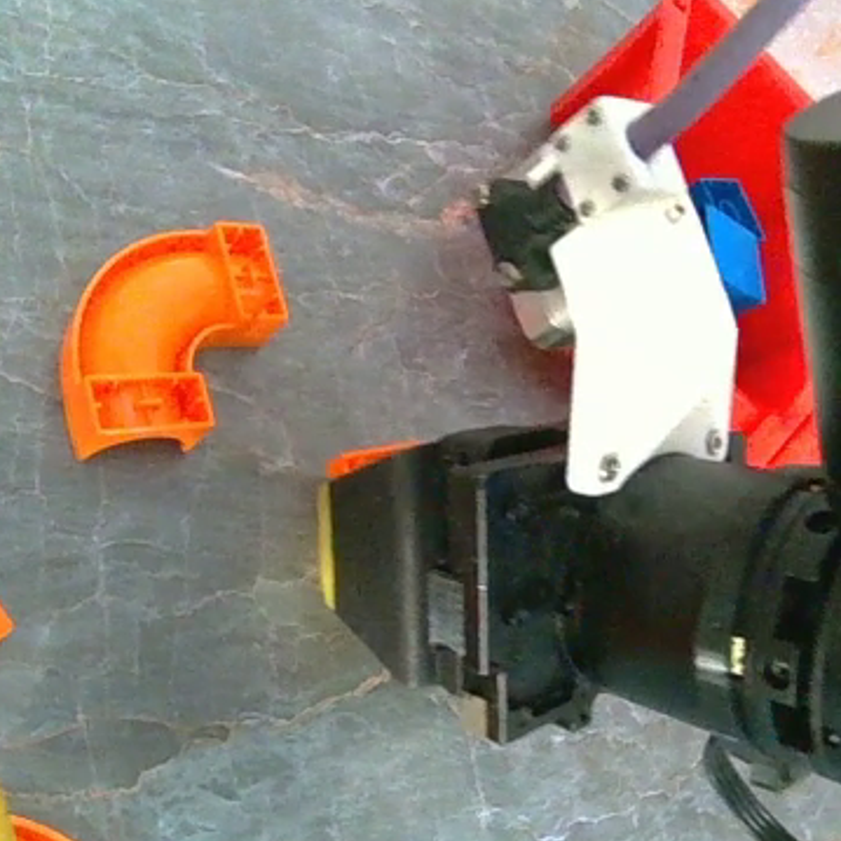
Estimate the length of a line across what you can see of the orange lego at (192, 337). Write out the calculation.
True size ≈ 6.4 cm
Endpoints: (61, 362), (284, 321)
Size in pixels = √((284 − 61)² + (362 − 321)²) = 227 px
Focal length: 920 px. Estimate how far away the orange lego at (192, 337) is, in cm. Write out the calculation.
Depth = focal length × true size / size in pixels = 920 × 6.4 / 227 = 25.9 cm
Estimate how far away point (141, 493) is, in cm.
24.5
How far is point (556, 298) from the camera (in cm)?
19.6
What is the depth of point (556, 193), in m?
0.191
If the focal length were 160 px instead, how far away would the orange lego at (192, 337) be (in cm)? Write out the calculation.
Depth = focal length × true size / size in pixels = 160 × 6.4 / 227 = 4.5 cm
